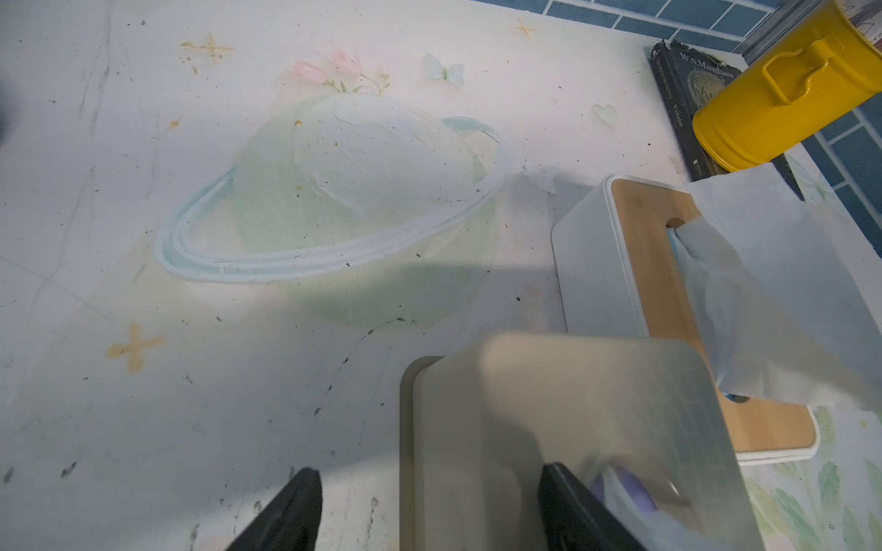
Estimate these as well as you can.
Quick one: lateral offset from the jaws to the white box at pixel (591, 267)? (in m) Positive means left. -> -0.113
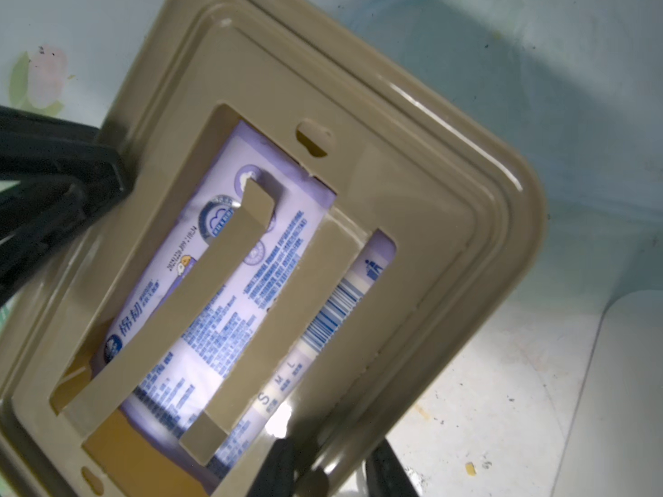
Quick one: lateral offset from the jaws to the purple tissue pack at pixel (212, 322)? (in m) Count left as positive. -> +0.042
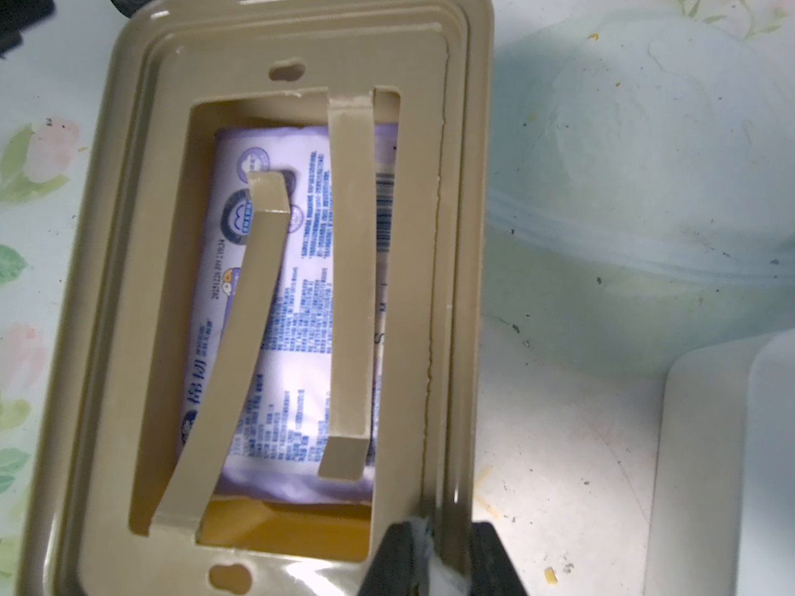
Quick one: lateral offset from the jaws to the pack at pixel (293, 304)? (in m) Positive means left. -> +0.047
